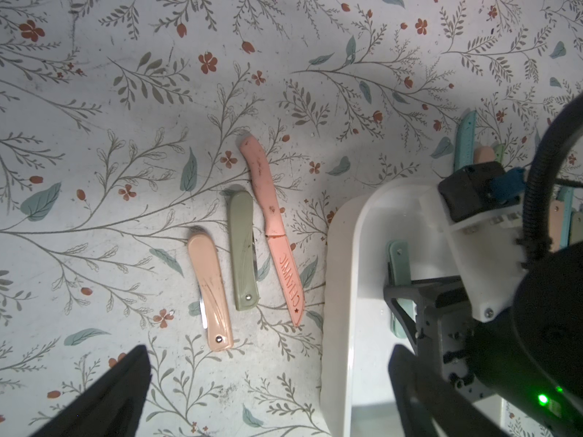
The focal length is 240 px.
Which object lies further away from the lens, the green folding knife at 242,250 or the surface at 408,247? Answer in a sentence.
It would be the surface at 408,247.
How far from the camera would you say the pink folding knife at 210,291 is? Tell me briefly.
206 mm from the camera.
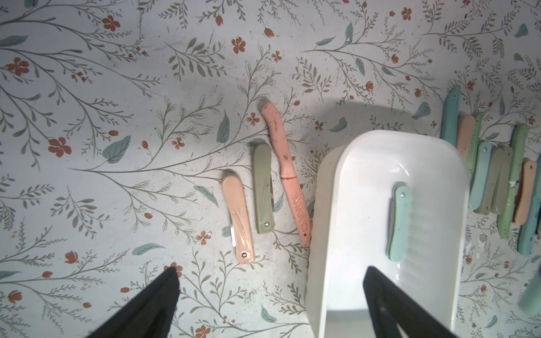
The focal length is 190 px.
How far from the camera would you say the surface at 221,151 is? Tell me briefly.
220 mm from the camera.
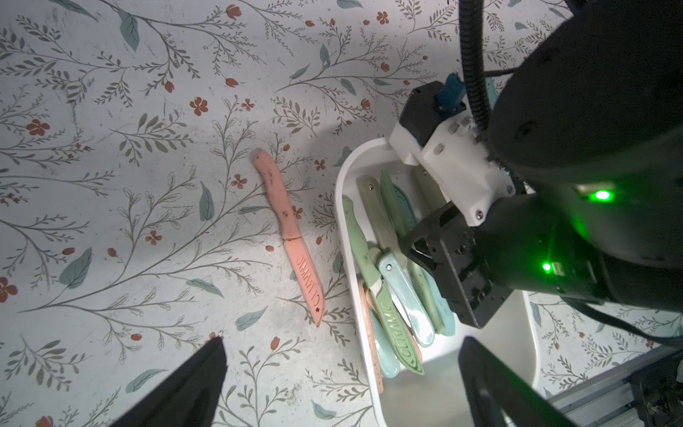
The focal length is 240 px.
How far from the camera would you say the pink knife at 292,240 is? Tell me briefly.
235 mm from the camera.
